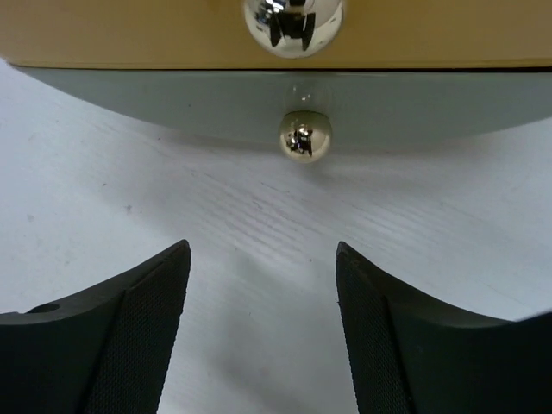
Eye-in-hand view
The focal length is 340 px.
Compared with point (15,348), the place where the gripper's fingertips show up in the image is higher.
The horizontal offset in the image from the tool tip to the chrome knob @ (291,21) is 0.009 metres right.
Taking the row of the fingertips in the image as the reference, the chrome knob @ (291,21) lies above it.
